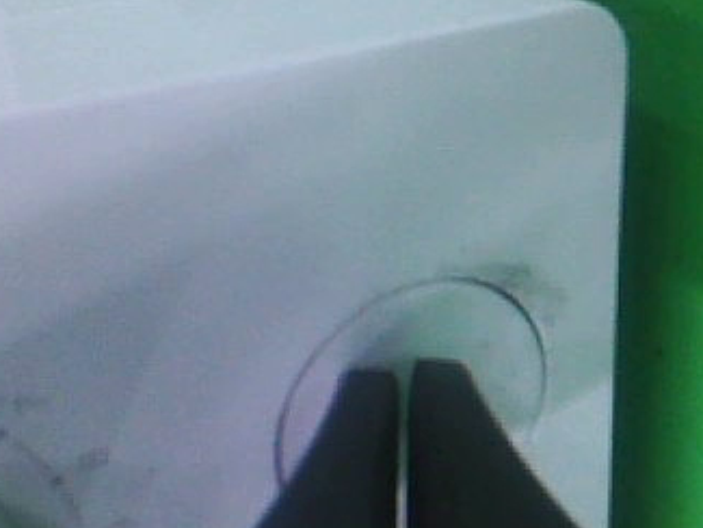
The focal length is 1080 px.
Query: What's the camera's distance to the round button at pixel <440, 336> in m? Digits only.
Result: 0.114
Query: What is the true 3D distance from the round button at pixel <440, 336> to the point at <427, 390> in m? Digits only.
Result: 0.006
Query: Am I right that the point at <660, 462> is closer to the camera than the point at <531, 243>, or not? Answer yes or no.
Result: No.
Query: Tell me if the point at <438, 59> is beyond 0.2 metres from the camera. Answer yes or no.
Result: No.
